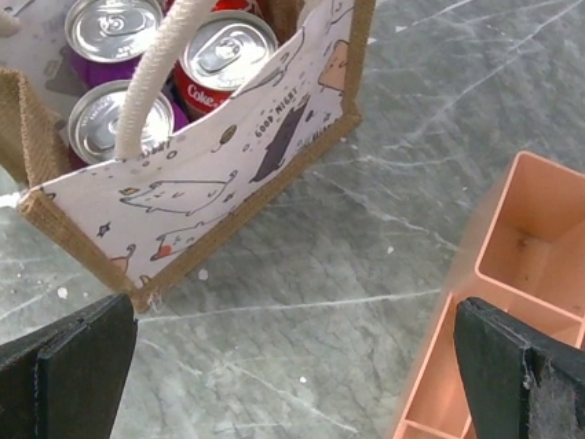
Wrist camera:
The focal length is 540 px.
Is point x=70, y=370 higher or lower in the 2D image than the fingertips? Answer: lower
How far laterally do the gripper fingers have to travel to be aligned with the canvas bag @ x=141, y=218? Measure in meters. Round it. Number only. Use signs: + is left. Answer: +0.09
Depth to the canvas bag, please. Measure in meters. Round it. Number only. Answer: 0.28
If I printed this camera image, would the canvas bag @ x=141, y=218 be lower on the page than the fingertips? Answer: no
